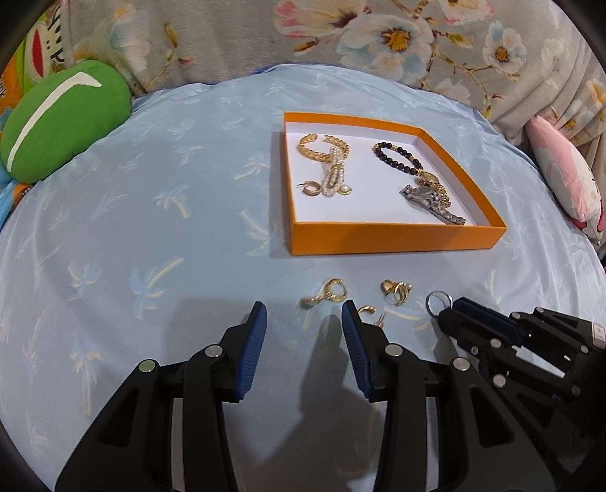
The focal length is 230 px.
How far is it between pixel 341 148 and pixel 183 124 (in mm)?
241

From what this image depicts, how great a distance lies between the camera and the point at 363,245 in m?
0.157

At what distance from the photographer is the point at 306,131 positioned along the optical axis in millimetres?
282

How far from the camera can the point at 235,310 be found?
13.1cm

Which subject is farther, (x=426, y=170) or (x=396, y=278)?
(x=426, y=170)

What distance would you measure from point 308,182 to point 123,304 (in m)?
0.186

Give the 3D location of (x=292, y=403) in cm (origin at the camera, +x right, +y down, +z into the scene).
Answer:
(-0.5, 8.1, 10.0)

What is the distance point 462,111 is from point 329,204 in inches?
22.93

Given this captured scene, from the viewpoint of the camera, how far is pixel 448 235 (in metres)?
0.157

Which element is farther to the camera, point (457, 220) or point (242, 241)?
point (457, 220)

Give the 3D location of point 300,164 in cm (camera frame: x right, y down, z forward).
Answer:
(-0.3, -8.5, 23.5)

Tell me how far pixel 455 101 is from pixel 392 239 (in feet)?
1.947

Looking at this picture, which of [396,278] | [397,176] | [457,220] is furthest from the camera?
[397,176]

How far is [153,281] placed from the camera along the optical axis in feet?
0.446

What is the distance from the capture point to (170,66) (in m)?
0.334

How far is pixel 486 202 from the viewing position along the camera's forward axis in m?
0.187

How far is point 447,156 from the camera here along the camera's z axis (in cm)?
24.3

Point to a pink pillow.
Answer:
(564, 170)
